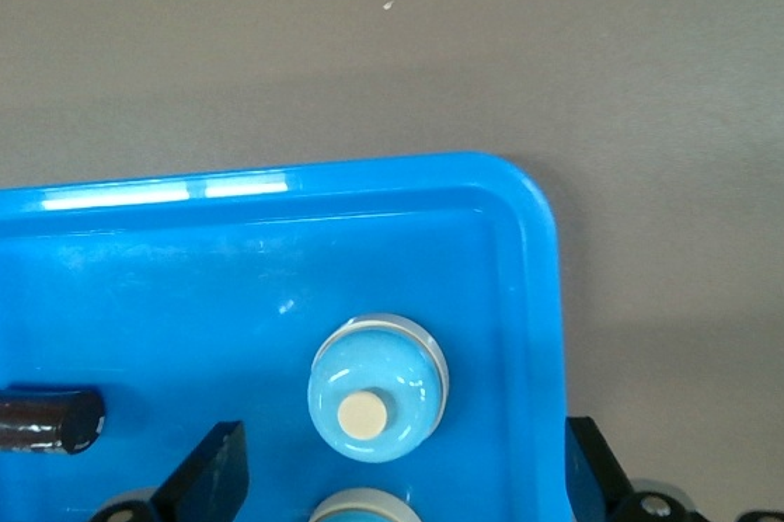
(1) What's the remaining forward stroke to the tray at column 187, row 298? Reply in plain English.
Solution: 10.8 cm more.
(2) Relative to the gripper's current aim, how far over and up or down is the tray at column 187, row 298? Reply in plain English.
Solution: 11.4 cm to the left and 1.4 cm up to line up with the tray at column 187, row 298.
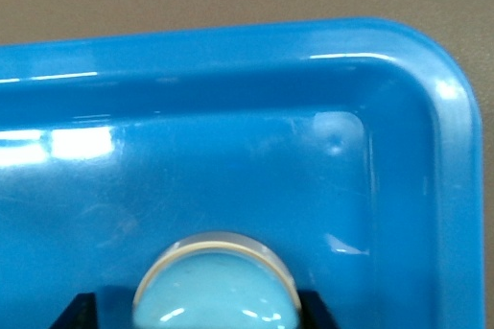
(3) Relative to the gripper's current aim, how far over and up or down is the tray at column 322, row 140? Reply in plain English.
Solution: 4.9 cm to the right and 7.1 cm up to line up with the tray at column 322, row 140.
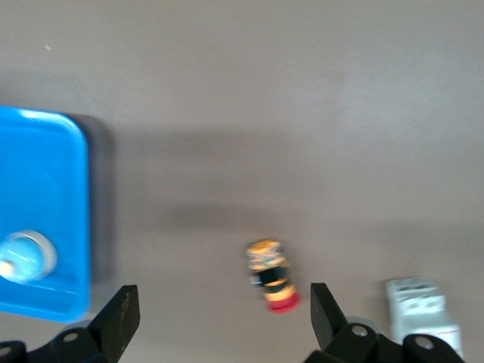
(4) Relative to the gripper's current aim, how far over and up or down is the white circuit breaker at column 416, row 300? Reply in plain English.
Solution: 18.5 cm to the right and 7.3 cm down to line up with the white circuit breaker at column 416, row 300.
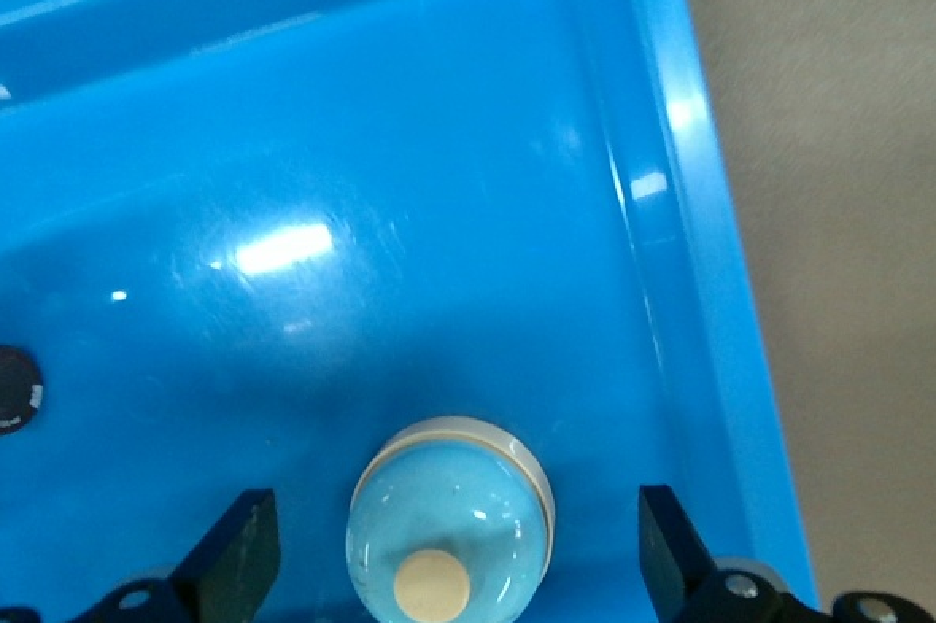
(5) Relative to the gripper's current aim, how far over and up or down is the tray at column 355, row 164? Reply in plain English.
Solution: 3.4 cm to the left and 9.0 cm up to line up with the tray at column 355, row 164.
